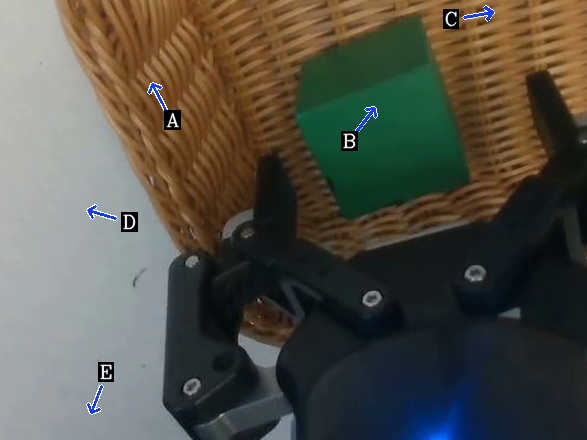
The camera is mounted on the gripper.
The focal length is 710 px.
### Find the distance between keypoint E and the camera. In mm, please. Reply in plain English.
About 453 mm from the camera.

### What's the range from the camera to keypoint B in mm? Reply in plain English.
About 246 mm.

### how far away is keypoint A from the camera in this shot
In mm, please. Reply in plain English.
Maybe 262 mm.

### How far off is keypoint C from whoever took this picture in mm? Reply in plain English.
Keypoint C sits about 277 mm away.

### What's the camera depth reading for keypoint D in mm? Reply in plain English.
Somewhere near 360 mm.

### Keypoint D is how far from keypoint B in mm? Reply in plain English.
Best guess: 176 mm.

